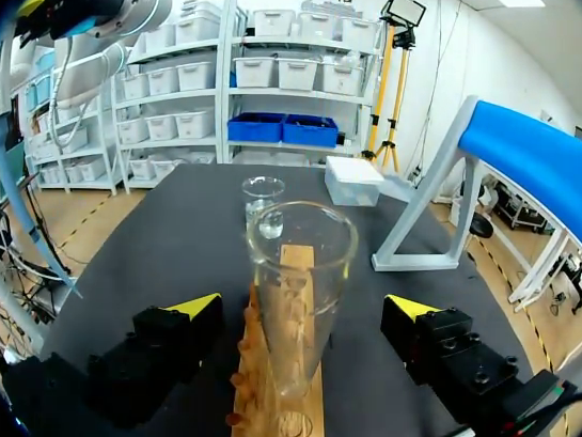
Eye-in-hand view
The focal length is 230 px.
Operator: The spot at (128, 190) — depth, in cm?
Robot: 197.4 centimetres or so.
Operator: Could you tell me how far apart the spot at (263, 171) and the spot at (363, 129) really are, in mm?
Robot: They're about 1732 millimetres apart.
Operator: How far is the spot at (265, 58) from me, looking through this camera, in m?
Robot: 1.274 metres or so.
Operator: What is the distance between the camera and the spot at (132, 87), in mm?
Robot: Roughly 1416 millimetres.
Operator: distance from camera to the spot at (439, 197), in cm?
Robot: That's 225.9 centimetres.
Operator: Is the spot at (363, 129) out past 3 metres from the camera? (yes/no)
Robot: No.
